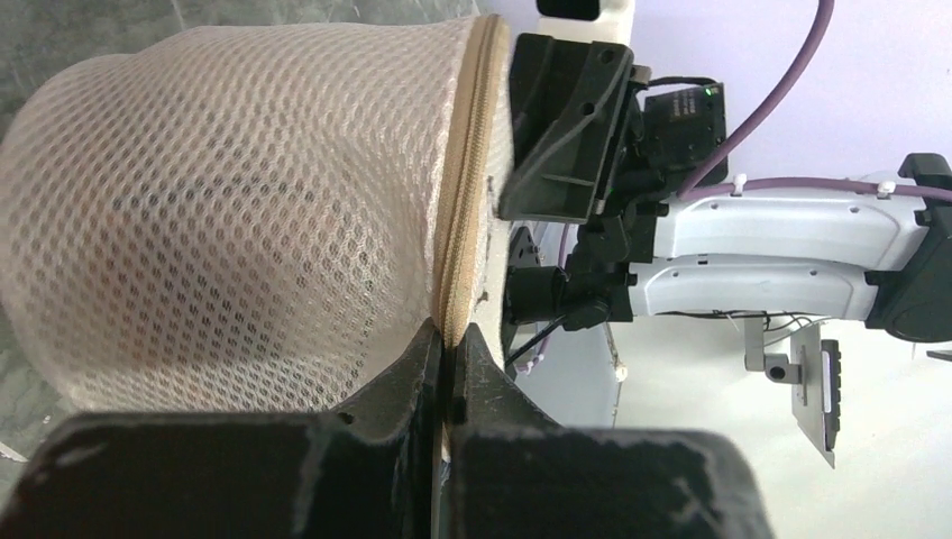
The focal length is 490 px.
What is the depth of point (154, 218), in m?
0.140
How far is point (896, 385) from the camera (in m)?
0.875
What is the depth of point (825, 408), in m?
0.641
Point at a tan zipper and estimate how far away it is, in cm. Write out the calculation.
Position in the image: (487, 47)
Endpoints: (443, 177), (484, 183)
Apparent size = sqrt((484 - 443)^2 + (183 - 177)^2) = 41 px
True size: about 1.1 cm
Depth = focal length * true size / apparent size = 490 * 1.1 / 41 = 13.1 cm
